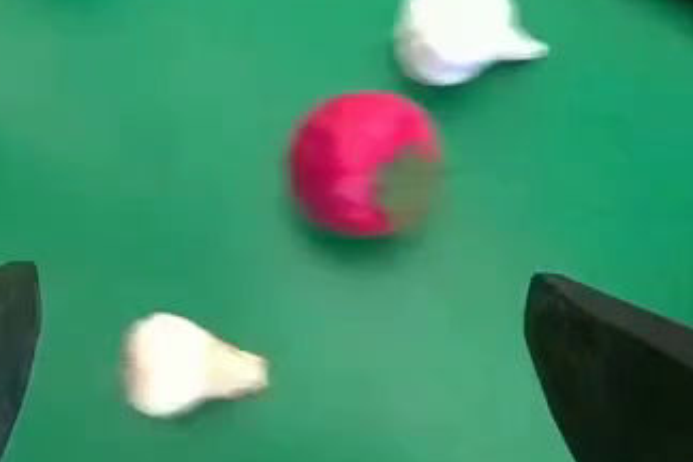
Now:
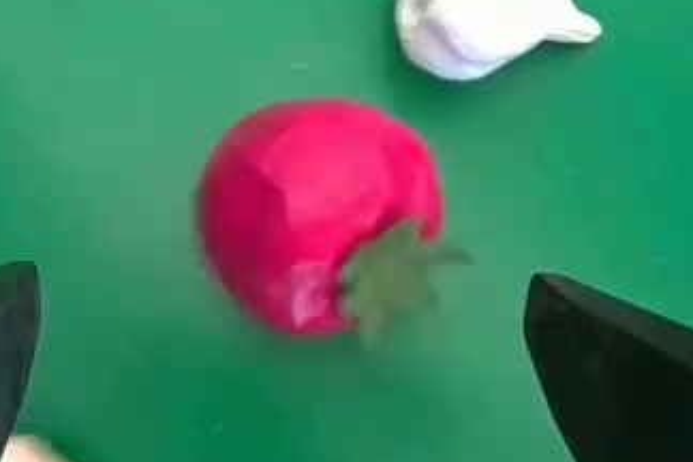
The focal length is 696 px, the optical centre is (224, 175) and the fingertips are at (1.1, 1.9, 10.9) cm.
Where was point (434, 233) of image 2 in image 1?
[435, 159]
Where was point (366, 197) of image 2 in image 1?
[389, 136]
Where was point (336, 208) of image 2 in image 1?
[371, 142]
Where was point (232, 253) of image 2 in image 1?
[310, 184]
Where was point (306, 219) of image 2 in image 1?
[354, 150]
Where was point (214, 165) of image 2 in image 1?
[295, 136]
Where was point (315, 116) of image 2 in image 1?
[354, 99]
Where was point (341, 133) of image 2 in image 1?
[369, 104]
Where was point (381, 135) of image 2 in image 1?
[393, 104]
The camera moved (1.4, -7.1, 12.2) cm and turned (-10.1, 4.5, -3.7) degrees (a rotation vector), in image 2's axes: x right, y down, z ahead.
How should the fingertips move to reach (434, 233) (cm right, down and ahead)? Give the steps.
Same point in image 1: (435, 159)
Lens distortion: small
Corrected for the turn = (435, 159) rotated by (10.1, -4.5, 3.7) degrees = (384, 48)
Parallax in y = 48 - 233 = -185 px
Pixels from centre = 48 - 175 = -127 px
Depth = (focal length * move down - pixels from centre * move ahead) / parallax = (696 * (-7.1) - (-127) * 12.2) / (-185) = (-4941.6 - (-1549.4)) / (-185) = -3392.2 / (-185) = 18.3 cm
Right of the camera = (x - centre x) * depth / focal length = (434 - 224) * 18.3 / 696 = 5.5 cm
Down from the camera = (y - centre y) * depth / focal length = (233 - 175) * 18.3 / 696 = 1.5 cm
From the fingertips = (right, down, depth) - fingertips = (5.5, 1.5, 18.3) - (1.1, 1.9, 10.9) = (4.4, -0.4, 7.4) cm
Is that point where the fingertips would close? no
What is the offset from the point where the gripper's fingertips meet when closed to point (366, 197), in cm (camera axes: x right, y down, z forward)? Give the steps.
Same point in image 1: (389, 136)
Lens distortion: small
Corrected for the turn = (389, 136) rotated by (10.1, -4.5, 3.7) degrees = (342, 21)
Parallax in y = 21 - 197 = -176 px
Pixels from centre = 21 - 175 = -154 px
Depth = (focal length * move down - pixels from centre * move ahead) / parallax = (696 * (-7.1) - (-154) * 12.2) / (-176) = (-4941.6 - (-1878.8)) / (-176) = -3062.8 / (-176) = 17.4 cm
Right of the camera = (x - centre x) * depth / focal length = (366 - 224) * 17.4 / 696 = 3.5 cm
Down from the camera = (y - centre y) * depth / focal length = (197 - 175) * 17.4 / 696 = 0.5 cm
From the fingertips = (right, down, depth) - fingertips = (3.5, 0.5, 17.4) - (1.1, 1.9, 10.9) = (2.4, -1.4, 6.5) cm
Is that point where the fingertips would close? no
